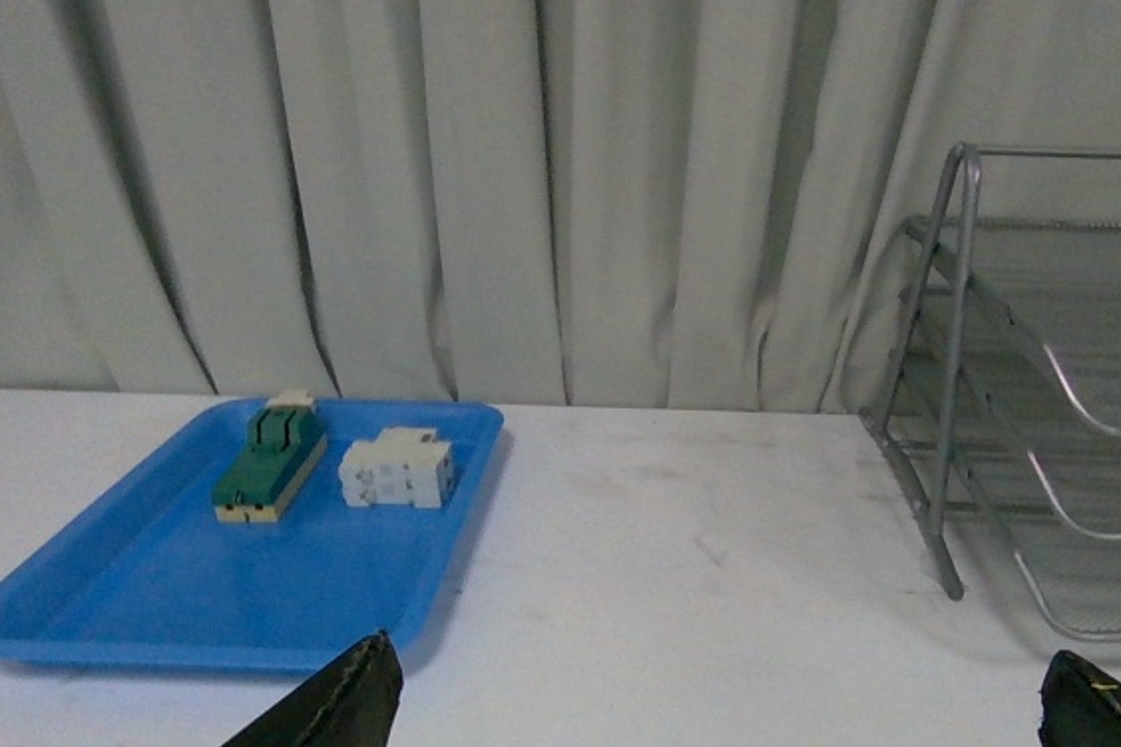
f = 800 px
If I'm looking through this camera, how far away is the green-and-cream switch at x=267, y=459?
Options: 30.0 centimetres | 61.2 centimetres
61.2 centimetres
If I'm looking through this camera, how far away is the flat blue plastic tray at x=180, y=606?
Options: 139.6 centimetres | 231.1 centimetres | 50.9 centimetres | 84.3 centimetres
50.9 centimetres
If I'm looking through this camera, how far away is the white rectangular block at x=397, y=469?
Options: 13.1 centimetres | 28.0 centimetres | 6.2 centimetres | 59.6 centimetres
59.6 centimetres
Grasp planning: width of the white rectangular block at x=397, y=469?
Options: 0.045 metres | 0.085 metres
0.085 metres
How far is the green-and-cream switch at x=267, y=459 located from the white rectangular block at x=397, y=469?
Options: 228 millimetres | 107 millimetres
107 millimetres
